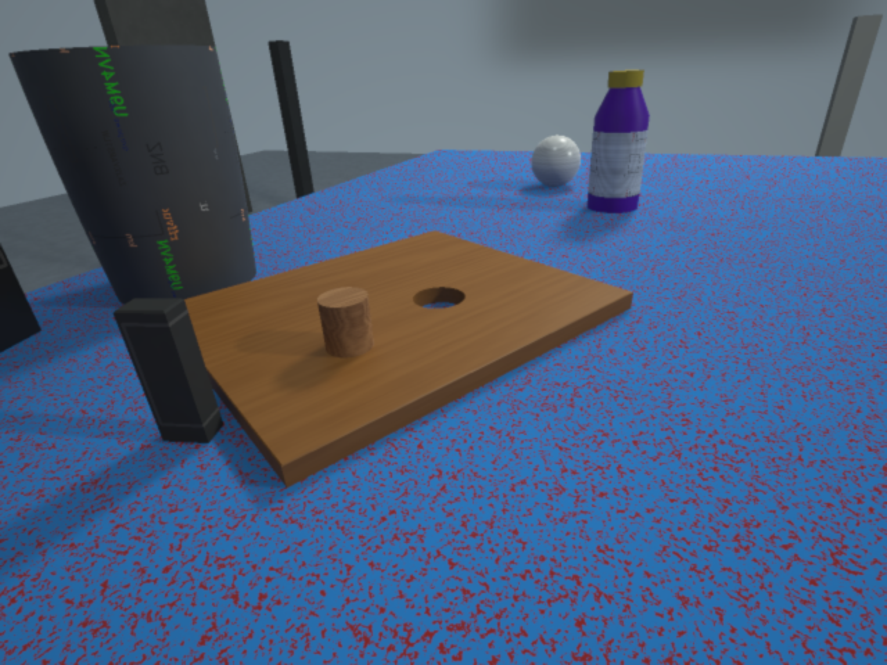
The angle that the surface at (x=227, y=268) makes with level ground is 85°.
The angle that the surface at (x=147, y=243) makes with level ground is 86°.
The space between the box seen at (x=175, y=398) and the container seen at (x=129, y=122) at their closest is 14 centimetres.
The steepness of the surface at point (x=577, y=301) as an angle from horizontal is 0°.
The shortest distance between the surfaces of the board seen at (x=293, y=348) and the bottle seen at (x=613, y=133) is 17 centimetres.
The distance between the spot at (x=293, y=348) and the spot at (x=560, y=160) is 42 centimetres.
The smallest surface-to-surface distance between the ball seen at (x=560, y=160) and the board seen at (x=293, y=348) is 21 centimetres.
